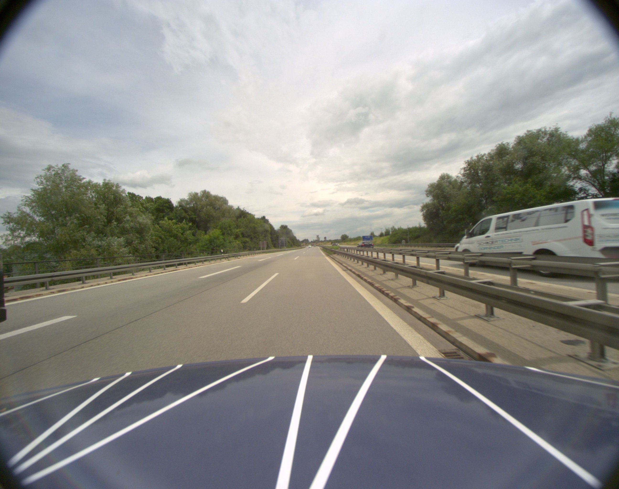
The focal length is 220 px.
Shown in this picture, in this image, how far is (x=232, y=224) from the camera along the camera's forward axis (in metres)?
44.7

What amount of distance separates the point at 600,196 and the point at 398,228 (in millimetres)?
47739

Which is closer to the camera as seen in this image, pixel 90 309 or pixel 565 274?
pixel 565 274

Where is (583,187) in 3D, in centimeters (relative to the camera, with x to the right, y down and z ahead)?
(2813, -609, 2242)

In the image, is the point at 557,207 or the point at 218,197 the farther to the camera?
the point at 218,197

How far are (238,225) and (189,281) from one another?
40510mm

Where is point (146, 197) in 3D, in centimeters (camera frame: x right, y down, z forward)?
(-4520, -1351, 6001)

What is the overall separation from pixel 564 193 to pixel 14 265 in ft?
108

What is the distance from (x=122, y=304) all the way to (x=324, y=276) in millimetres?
7920

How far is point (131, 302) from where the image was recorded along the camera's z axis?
22.8ft

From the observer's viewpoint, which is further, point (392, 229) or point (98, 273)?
point (392, 229)

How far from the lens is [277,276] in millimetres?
11601

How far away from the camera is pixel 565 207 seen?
73.1 ft

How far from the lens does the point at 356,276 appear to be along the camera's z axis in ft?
33.6

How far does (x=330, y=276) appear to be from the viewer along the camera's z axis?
36.8 feet

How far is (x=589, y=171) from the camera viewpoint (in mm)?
22080

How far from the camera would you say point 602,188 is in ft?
65.5

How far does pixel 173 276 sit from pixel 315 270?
27.5 ft

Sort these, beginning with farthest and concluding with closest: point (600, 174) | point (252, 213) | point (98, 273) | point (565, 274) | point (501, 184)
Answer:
point (252, 213), point (501, 184), point (600, 174), point (98, 273), point (565, 274)

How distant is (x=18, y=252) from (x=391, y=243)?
192 feet

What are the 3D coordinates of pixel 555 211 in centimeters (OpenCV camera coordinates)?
(2500, -359, 2217)

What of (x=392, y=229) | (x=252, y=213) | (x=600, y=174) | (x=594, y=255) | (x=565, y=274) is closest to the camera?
(x=565, y=274)

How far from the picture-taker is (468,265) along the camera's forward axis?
5451 mm
